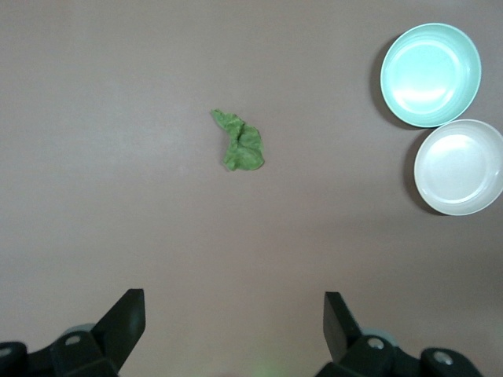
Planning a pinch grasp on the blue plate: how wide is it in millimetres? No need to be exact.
194
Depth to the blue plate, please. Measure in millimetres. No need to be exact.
615
